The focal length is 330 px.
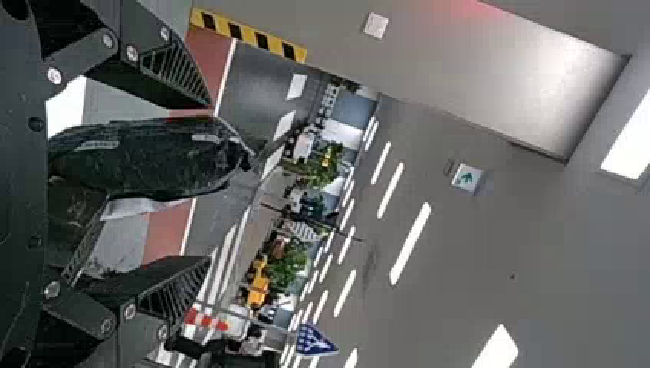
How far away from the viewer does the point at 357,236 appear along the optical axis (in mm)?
8201

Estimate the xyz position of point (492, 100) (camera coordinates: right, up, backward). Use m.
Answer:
(1.074, 0.529, -2.116)

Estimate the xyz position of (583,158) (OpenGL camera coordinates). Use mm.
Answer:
(1623, 152, -2067)

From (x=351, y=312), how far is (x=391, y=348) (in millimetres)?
2566

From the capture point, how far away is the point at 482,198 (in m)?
3.140

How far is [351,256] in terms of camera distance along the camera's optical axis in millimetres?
8033

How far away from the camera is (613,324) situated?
153.9cm

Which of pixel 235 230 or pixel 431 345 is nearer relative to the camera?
pixel 431 345

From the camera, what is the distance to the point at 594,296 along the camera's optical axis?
167.5 centimetres

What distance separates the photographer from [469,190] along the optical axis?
3447 millimetres

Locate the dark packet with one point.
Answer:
(157, 160)

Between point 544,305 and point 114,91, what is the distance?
271.2cm

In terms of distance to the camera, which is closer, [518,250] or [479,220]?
[518,250]

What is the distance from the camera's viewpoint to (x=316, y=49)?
2121 millimetres

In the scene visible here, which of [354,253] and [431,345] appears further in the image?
[354,253]

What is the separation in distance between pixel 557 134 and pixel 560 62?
17.58 inches

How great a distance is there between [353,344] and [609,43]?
514.1 cm

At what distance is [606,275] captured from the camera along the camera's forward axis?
1653mm
